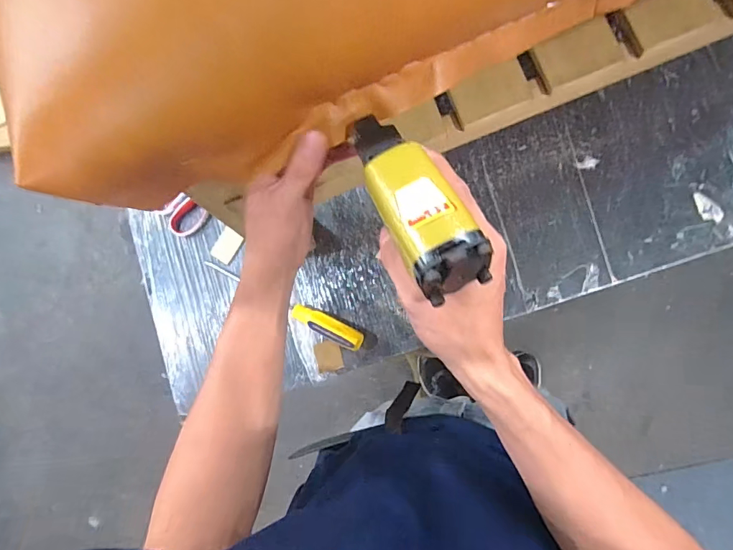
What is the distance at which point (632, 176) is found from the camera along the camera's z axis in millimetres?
613

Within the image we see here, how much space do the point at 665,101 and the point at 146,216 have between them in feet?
2.635

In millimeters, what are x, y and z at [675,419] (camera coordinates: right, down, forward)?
(903, 424, 1252)

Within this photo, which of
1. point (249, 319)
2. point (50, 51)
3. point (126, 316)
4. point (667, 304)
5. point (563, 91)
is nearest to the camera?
point (50, 51)

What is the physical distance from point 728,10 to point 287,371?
27.13 inches

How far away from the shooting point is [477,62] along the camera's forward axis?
320 millimetres

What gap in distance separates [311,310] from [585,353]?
970 mm

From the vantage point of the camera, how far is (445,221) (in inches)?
9.54

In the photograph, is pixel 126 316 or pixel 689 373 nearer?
pixel 689 373

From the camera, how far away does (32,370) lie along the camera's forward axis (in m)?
1.603

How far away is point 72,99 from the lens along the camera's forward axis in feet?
0.882

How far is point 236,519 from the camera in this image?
1.086 ft

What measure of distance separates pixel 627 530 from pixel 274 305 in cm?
30.5

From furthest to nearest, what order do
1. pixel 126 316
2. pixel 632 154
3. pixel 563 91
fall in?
pixel 126 316 > pixel 632 154 > pixel 563 91

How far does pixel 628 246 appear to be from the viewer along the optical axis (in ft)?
1.985

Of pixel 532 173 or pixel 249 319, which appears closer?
pixel 249 319

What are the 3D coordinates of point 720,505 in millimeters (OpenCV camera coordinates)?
(1078, 704, 1293)

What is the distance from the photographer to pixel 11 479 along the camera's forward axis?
157.5cm

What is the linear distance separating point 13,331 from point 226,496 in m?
1.775

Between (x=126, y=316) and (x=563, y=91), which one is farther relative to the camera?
(x=126, y=316)

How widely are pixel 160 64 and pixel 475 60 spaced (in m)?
0.215

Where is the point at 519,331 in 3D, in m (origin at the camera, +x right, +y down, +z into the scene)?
(0.450, 0.169, 1.274)

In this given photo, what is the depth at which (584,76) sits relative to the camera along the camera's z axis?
0.501 metres
